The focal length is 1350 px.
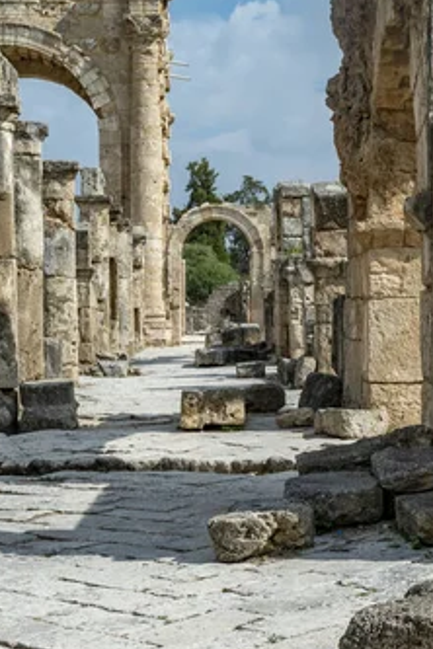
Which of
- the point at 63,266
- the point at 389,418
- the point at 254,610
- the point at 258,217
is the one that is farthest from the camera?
the point at 258,217

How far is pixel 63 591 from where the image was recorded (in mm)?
6402

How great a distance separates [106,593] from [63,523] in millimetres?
2128

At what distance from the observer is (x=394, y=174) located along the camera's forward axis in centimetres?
1241

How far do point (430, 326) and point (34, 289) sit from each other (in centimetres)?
771

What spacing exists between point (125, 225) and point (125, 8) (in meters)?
7.72

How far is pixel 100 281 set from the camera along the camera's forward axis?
81.8 feet

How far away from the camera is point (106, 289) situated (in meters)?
25.8

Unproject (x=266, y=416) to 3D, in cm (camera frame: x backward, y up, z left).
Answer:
(-1495, -101, -55)

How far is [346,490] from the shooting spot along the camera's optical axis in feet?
24.6

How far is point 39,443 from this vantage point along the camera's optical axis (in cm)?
1227

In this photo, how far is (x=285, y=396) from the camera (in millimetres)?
16160

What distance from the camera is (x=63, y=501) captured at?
30.5 feet

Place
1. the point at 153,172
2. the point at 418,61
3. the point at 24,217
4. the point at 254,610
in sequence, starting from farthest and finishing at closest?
the point at 153,172
the point at 24,217
the point at 418,61
the point at 254,610

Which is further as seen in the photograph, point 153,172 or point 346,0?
point 153,172

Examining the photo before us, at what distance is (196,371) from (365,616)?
19.6 m

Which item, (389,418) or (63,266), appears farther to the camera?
(63,266)

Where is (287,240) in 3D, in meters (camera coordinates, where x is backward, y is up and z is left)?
(-27.37, 1.70, -1.45)

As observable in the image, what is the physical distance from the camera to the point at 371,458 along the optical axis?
8.22 m

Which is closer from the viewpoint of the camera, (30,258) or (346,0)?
(346,0)

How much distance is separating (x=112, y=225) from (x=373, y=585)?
22.2m

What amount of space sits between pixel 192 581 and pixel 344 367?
7470mm

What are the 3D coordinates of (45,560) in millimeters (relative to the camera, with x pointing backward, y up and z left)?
(-7213, -1240, 900)
